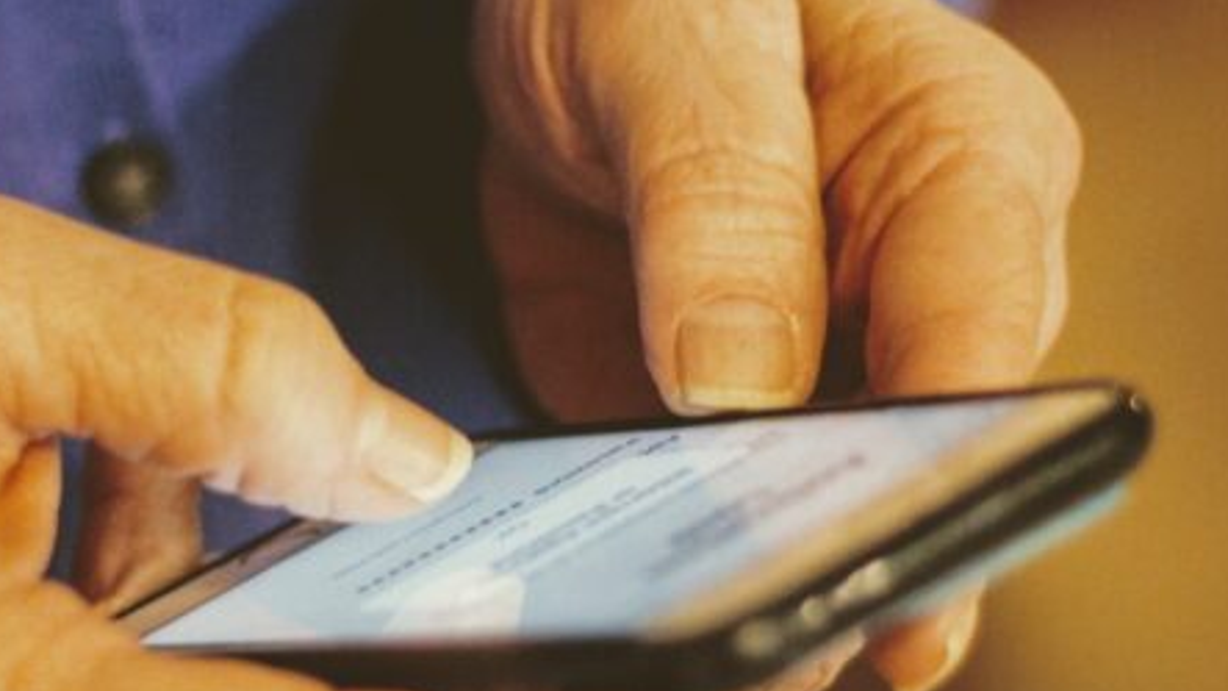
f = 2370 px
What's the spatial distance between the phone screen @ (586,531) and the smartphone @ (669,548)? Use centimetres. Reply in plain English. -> Between the phone screen @ (586,531) and the smartphone @ (669,548), the distance is 2.4 centimeters.
